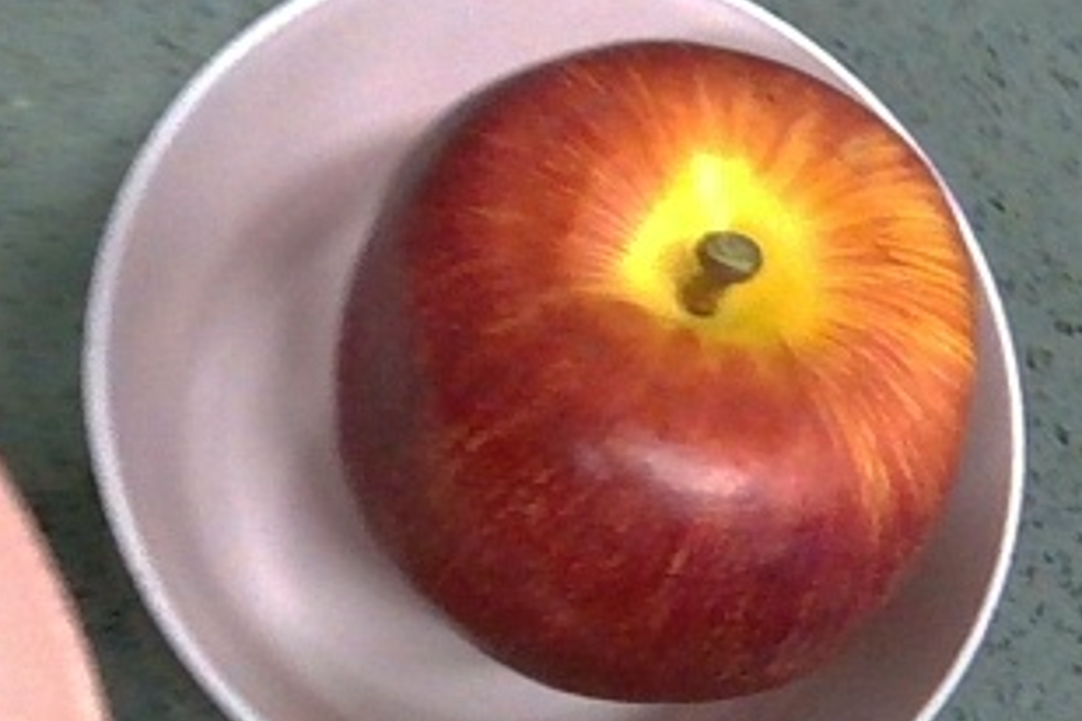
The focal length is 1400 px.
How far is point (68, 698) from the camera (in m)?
0.165
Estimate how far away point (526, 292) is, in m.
0.147
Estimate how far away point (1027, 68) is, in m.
0.263
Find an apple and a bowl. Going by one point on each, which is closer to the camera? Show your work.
Apple: at (660, 330), depth ~ 14.6 cm
Bowl: at (253, 187), depth ~ 19.2 cm
Comparison: 14.6 < 19.2
Closer to the camera: apple
